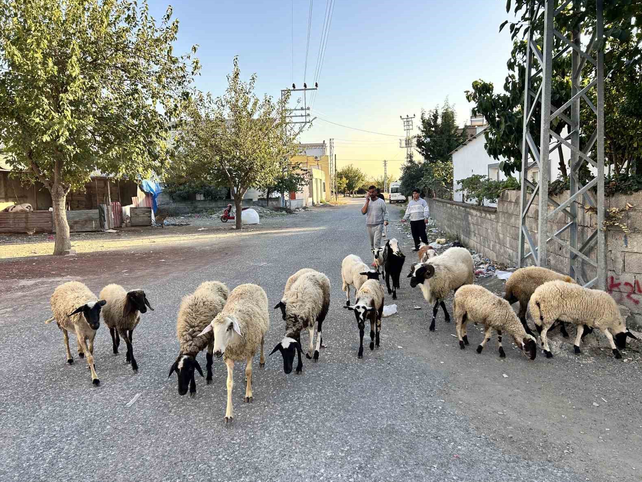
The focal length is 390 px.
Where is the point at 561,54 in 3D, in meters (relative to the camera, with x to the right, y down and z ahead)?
(4.19, -3.24, 6.90)

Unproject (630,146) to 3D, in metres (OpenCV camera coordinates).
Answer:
(4.95, -1.51, 6.34)

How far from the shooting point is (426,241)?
1153 centimetres

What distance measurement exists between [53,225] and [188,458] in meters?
20.6

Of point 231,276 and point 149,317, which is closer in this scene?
point 149,317

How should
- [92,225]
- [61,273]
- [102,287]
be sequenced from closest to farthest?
[102,287], [61,273], [92,225]

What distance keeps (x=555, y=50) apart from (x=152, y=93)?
11.3 m

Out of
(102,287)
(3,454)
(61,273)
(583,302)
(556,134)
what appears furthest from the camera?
(61,273)

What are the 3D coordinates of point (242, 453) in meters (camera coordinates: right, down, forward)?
(-0.61, 1.67, 3.09)

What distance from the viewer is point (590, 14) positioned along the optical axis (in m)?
5.47

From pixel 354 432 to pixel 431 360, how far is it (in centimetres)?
173

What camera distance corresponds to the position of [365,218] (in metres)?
26.3

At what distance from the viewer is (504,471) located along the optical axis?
2841mm

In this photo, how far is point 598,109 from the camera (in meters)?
5.31

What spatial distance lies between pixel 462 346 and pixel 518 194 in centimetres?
438

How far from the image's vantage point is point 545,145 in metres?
5.69

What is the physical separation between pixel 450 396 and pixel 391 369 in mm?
761

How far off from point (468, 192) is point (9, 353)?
46.3 ft

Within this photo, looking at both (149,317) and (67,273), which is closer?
(149,317)

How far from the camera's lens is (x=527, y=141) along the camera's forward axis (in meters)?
6.45

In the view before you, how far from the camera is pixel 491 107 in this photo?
712 cm

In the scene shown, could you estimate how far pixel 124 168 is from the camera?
1227cm

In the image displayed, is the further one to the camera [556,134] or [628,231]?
[556,134]
